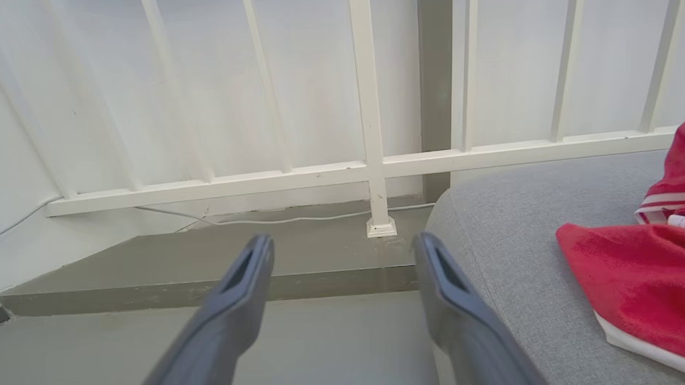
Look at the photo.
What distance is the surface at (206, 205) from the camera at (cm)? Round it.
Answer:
109
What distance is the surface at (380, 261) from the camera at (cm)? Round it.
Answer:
78
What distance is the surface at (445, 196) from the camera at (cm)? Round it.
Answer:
52
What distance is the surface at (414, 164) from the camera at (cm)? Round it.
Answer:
80
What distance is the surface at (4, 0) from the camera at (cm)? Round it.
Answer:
73
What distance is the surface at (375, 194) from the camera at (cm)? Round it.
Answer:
84
